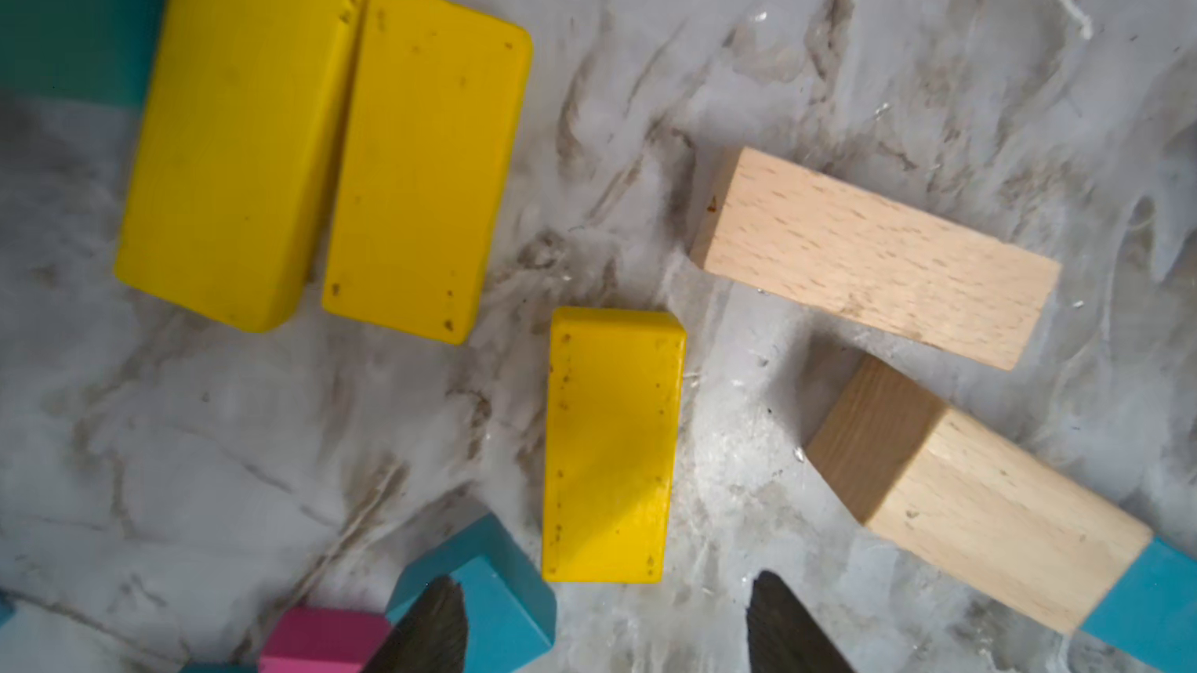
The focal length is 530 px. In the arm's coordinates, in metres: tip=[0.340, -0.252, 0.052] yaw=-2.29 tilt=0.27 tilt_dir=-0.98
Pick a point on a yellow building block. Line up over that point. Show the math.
Yellow building block: pixel (614, 349)
Where the gripper would land: (600, 516)
Offset right in the picture ≈ 0.003 m
Offset up in the picture ≈ 0.037 m
Picture right, in the arm's axes = (cos(yaw), sin(yaw)) = (cos(-2.29), sin(-2.29)) = (-0.659, -0.752)
Picture up, in the arm's axes = (-sin(yaw), cos(yaw)) = (0.752, -0.659)
Move = offset right × picture right + offset up × picture up = 0.003 × (-0.659, -0.752) + 0.037 × (0.752, -0.659) = (0.026, -0.027) m
Goal = tip + move = (0.340, -0.252) + (0.026, -0.027) = (0.366, -0.279) m
Length of the move = √(0.026² + (-0.027)²) = 0.037 m
Lined up to begin with (within 0.02 m)? 0.037 ≥ 0.02, so no
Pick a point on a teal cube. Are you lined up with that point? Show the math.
Teal cube: pixel (509, 598)
Where the gripper would land: (600, 516)
Offset right in the picture ≈ -0.021 m
Offset up in the picture ≈ -0.018 m
Picture right, in the arm's axes = (cos(yaw), sin(yaw)) = (cos(-2.29), sin(-2.29)) = (-0.659, -0.752)
Picture up, in the arm's axes = (-sin(yaw), cos(yaw)) = (0.752, -0.659)
Move = offset right × picture right + offset up × picture up = -0.021 × (-0.659, -0.752) + (-0.018) × (0.752, -0.659) = (0.000, 0.028) m
Goal = tip + move = (0.340, -0.252) + (0.000, 0.028) = (0.340, -0.224) m
Length of the move = √(0.000² + 0.028²) = 0.028 m
Lined up (within 0.02 m)? 0.028 ≥ 0.02, so no
